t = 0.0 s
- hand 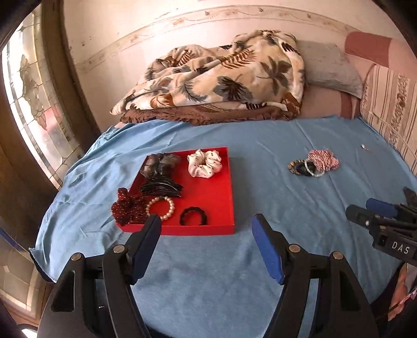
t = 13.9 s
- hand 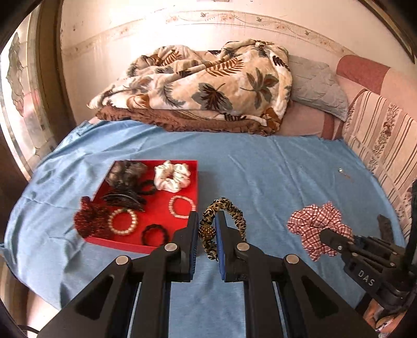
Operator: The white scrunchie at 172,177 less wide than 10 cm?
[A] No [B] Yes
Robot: [B] Yes
